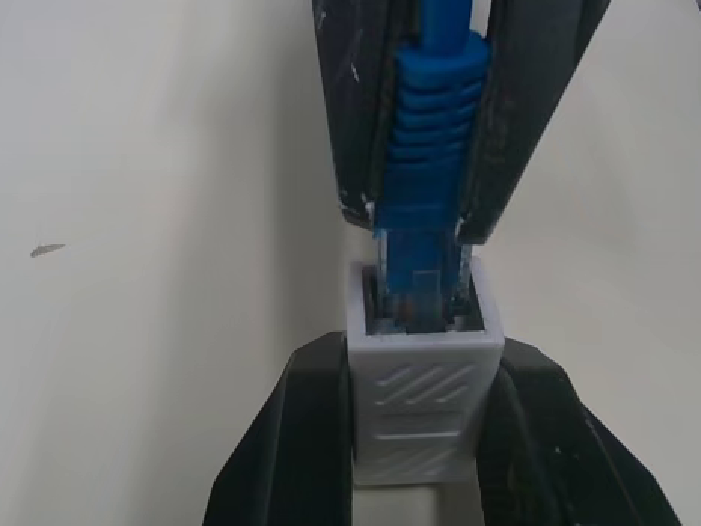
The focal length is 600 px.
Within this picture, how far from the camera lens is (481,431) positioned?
3.27 inches

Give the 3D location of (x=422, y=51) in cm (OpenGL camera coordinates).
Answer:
(0.7, 2.0, -5.8)

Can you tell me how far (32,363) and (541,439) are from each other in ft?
0.295

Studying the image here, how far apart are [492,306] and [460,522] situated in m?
0.036

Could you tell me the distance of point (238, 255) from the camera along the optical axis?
0.405 feet

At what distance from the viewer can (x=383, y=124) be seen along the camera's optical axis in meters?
0.062

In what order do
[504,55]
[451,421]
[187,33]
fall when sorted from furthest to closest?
1. [187,33]
2. [451,421]
3. [504,55]

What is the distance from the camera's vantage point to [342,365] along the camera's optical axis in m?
0.078

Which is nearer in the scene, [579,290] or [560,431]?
[560,431]

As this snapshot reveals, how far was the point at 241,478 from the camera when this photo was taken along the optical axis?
64mm

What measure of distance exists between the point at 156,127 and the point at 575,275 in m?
0.103

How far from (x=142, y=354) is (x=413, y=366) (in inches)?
2.24

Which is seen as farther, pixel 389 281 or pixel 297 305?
pixel 297 305

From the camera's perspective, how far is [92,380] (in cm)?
10.6

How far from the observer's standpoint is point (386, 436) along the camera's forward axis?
0.084m

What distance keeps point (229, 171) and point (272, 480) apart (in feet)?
0.295

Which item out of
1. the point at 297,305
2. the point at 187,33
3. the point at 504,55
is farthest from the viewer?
the point at 187,33

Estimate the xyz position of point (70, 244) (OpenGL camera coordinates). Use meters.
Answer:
(-0.058, 0.004, -0.125)

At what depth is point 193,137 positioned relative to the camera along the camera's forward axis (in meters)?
0.145

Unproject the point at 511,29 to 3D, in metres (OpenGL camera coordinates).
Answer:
(0.015, 0.022, -0.056)

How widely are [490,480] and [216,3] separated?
156 mm

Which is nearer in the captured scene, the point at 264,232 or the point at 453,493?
the point at 453,493

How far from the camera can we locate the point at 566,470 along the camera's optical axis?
62 millimetres
